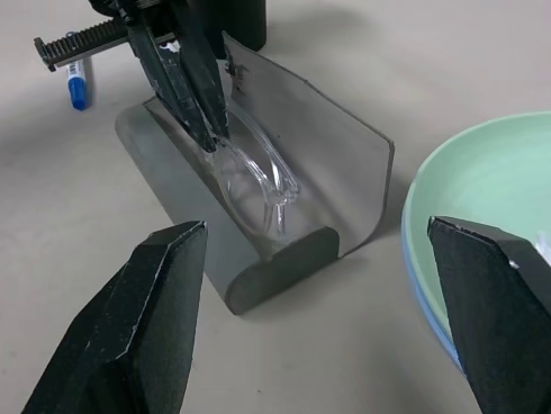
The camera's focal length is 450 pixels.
Input: How much farther into the scene does point [357, 233] lie than point [227, 295]? Use a full sentence.
Output: Taking point [227, 295] as the reference, point [357, 233] is farther away by 0.042 m.
Input: Point [178, 164] vs point [475, 244]: is the first one farther from the camera?
Output: yes
Input: Say which is nearer to the lens: point [412, 321] or point [32, 237]. Use a full sentence.
Output: Of point [32, 237] and point [412, 321], the one nearer the lens is point [412, 321].
Input: Is point [178, 311] less than 0.04 m out from the lens?
Output: no
